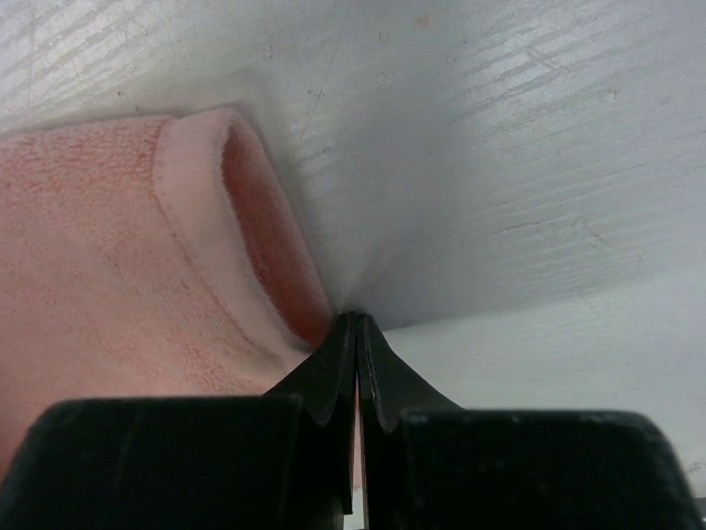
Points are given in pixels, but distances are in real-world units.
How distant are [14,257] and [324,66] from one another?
120 millimetres

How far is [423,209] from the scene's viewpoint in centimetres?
12.0

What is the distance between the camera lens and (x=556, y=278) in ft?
0.422

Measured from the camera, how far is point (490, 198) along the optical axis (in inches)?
4.55

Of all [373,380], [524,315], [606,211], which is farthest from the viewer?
[524,315]

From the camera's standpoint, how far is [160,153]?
113 mm

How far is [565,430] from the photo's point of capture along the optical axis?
32mm

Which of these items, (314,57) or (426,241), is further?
(426,241)

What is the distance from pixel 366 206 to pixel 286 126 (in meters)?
0.030

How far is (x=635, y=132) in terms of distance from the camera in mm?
102

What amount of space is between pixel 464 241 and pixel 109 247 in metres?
0.107

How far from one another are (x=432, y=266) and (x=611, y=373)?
8.0 cm

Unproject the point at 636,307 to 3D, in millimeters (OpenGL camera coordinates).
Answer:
(88, -13, -132)

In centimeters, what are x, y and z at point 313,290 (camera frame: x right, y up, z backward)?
(-1.2, -0.8, -13.7)

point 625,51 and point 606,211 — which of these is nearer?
point 625,51

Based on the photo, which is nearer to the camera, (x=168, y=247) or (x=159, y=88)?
(x=159, y=88)

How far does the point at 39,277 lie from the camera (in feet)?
0.484

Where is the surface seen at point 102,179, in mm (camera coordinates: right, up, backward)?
(-68, 23, -120)

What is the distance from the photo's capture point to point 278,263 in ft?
0.431

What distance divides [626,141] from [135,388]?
189 mm

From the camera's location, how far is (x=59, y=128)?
11.5cm

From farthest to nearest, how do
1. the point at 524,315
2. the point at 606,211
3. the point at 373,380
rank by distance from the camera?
the point at 524,315 > the point at 606,211 > the point at 373,380
